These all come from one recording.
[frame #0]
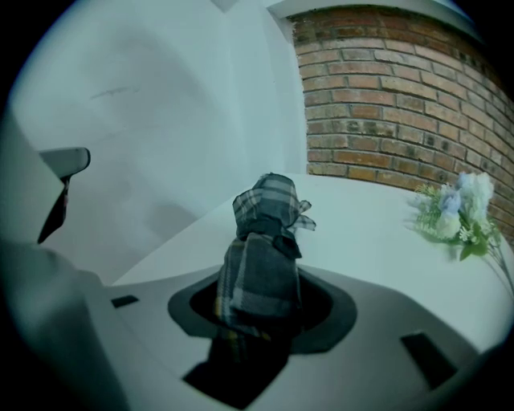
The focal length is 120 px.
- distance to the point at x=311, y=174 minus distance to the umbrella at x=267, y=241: 0.450 m
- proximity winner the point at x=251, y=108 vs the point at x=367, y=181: the point at x=251, y=108
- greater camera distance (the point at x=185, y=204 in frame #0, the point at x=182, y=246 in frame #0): the point at x=185, y=204 in frame #0
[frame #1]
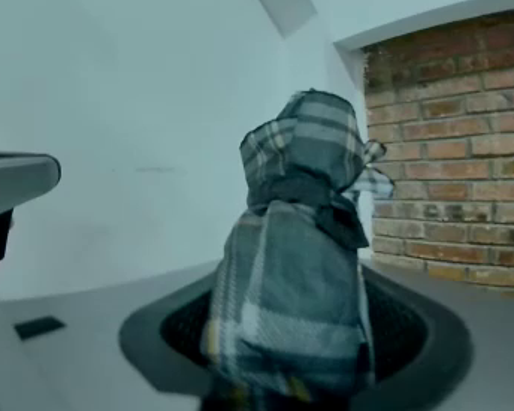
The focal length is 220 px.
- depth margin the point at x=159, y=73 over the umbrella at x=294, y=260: 0.312 m
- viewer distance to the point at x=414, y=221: 0.580 m
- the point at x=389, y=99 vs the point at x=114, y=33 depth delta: 0.241 m
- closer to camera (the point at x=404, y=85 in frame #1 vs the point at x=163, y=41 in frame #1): the point at x=163, y=41 in frame #1
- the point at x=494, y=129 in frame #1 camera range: 0.360 m
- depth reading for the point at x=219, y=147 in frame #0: 0.304 m
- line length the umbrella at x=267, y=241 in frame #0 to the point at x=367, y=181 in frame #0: 0.553 m
